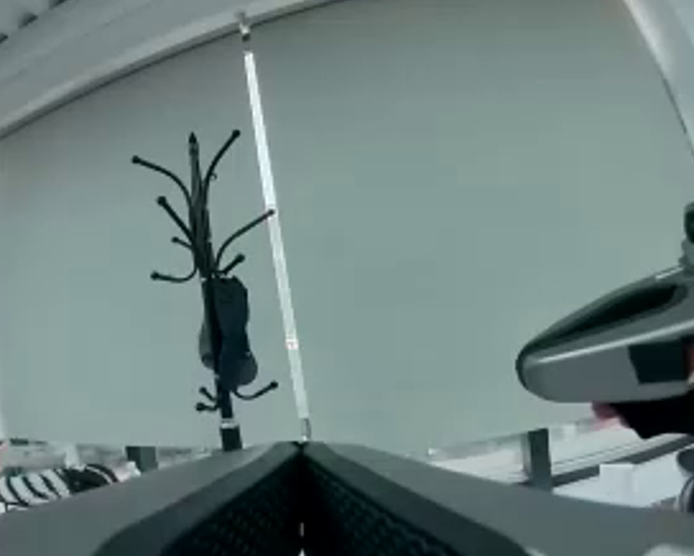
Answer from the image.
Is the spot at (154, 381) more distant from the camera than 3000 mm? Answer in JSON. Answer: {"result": false}
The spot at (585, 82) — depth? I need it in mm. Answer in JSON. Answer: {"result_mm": 1346}
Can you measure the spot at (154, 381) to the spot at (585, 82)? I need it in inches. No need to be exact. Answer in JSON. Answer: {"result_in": 86}
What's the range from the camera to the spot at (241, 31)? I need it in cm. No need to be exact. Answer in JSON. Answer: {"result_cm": 155}
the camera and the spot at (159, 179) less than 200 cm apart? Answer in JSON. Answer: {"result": true}
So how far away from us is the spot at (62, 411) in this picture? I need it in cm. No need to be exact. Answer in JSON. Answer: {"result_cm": 154}
